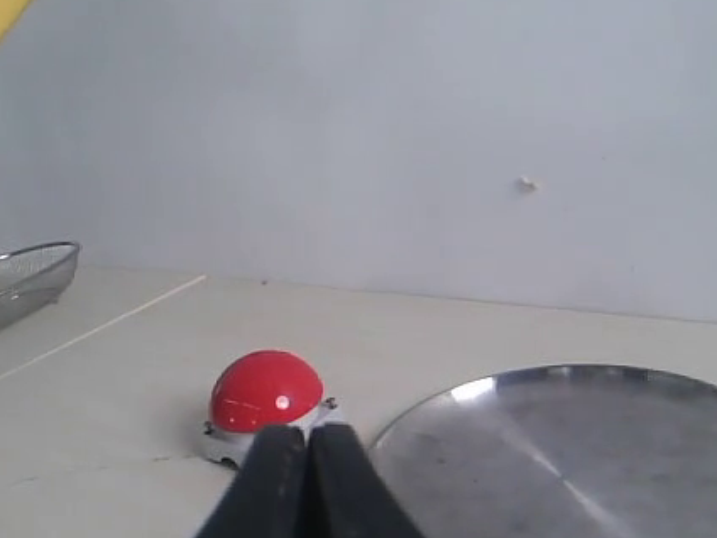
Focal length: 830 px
<question>What's nearer the camera in this picture, the spot at pixel (437, 271) or the spot at pixel (262, 535)? Reply in plain English.</question>
<answer>The spot at pixel (262, 535) is nearer.</answer>
<question>What's nearer the camera in this picture, the spot at pixel (518, 229) or the spot at pixel (557, 520)? Reply in plain English.</question>
<answer>The spot at pixel (557, 520) is nearer.</answer>
<question>How far does the spot at pixel (508, 241) lie from the point of view of this shot? Reply in plain English.</question>
<answer>That's 82 centimeters.</answer>
<question>How far away from the viewer does the spot at pixel (300, 347) sit? Reply in plain English.</question>
<answer>84 centimeters or so.</answer>
<question>The spot at pixel (295, 34) is how far from the camera? Reply in plain English.</question>
<answer>87 centimeters, roughly.</answer>
